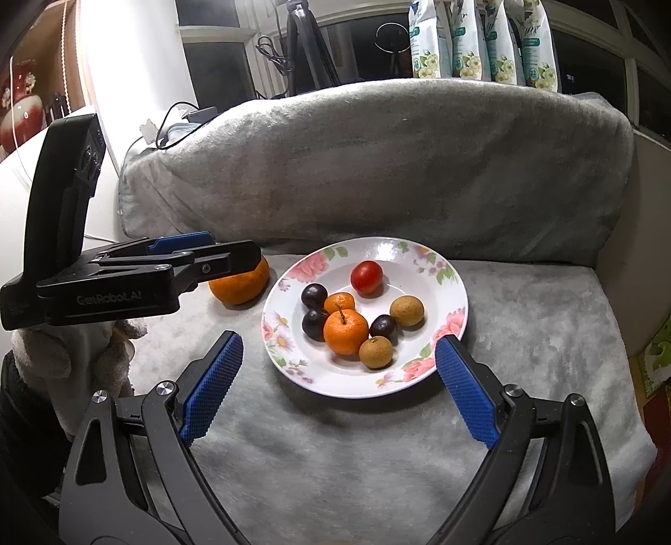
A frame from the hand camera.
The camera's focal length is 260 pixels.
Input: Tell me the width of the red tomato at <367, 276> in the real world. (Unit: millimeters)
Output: The red tomato at <367, 276>: about 33 mm.
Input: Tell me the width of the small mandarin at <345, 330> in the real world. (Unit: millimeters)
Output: The small mandarin at <345, 330>: about 35 mm.
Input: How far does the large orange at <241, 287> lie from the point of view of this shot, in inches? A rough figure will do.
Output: 10 in from the camera.
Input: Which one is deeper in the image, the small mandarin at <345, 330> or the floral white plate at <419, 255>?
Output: The floral white plate sits farther back.
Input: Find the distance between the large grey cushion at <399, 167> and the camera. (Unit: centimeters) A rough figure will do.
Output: Roughly 23 cm from the viewpoint.
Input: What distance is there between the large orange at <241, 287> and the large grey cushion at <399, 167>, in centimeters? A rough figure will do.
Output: About 20 cm.
